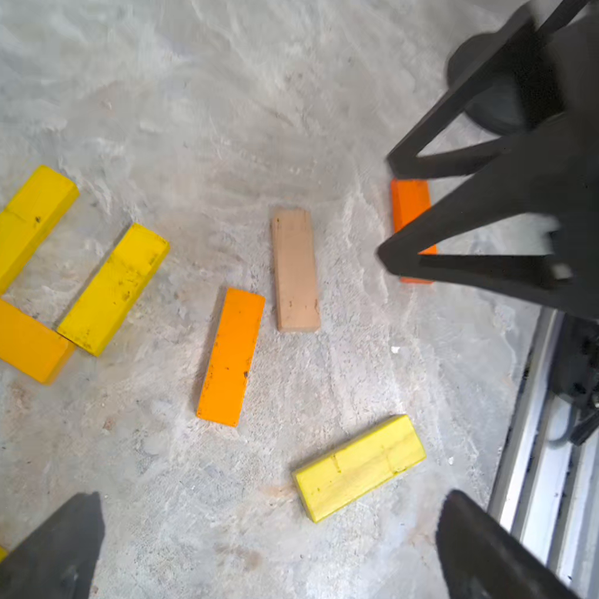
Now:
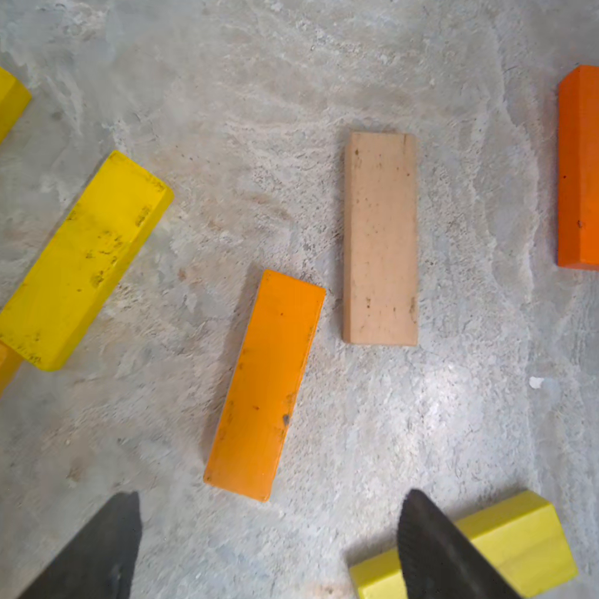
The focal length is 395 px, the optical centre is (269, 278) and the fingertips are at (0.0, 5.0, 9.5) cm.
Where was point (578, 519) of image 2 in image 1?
[428, 431]
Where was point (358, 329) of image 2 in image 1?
[286, 318]
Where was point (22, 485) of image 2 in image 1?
[71, 436]
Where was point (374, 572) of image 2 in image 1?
[307, 470]
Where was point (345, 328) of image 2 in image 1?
[279, 320]
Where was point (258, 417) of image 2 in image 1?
[228, 374]
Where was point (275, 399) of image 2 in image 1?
[239, 362]
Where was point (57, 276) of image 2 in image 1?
[100, 295]
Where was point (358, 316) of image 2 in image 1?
[285, 311]
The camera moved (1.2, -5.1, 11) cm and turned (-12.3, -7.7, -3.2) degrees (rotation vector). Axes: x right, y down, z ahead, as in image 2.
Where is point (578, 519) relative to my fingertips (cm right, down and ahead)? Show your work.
In image 1: (428, 431)
Lens distortion: small
With the camera's turn undone = (428, 431) rotated by (12.3, 7.7, 3.2) degrees = (475, 356)
Parallax in y = 356 - 519 = -163 px
Pixels from centre = 356 - 278 = 78 px
Depth = (focal length × move down - pixels from centre × move ahead) / parallax = (395 × (-5.1) - 78 × 11) / (-163) = (-2014.5 - 858) / (-163) = -2872.5 / (-163) = 17.6 cm
Right of the camera ≈ 13.8 cm
Down from the camera ≈ 10.0 cm
From the fingertips = (right, down, depth) - fingertips = (13.8, 10.0, 17.6) - (0.0, 5.0, 9.5) = (13.8, 5.0, 8.1) cm
If I closed now, would that point be between the fingertips? no
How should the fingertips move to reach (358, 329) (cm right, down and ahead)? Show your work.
In image 1: (286, 318)
Lens distortion: small
With the camera's turn undone = (286, 318) rotated by (12.3, 7.7, 3.2) degrees = (340, 235)
Parallax in y = 235 - 329 = -94 px
Pixels from centre = 235 - 278 = -43 px
Depth = (focal length × move down - pixels from centre × move ahead) / parallax = (395 × (-5.1) - (-43) × 11) / (-94) = (-2014.5 - (-473)) / (-94) = -1541.5 / (-94) = 16.4 cm
Right of the camera = (x - centre x) × depth / focal length = (358 - 269) × 16.4 / 395 = 3.7 cm
Down from the camera = (y - centre y) × depth / focal length = (329 - 278) × 16.4 / 395 = 2.1 cm
From the fingertips = (right, down, depth) - fingertips = (3.7, 2.1, 16.4) - (0.0, 5.0, 9.5) = (3.7, -2.9, 6.9) cm
If I closed now, would that point be between the fingertips? no
